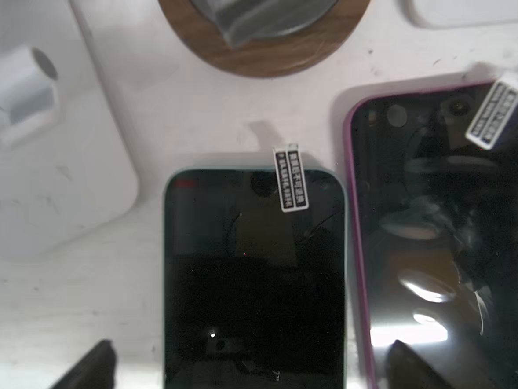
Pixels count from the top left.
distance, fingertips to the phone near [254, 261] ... 3 cm
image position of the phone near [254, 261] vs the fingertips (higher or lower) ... higher
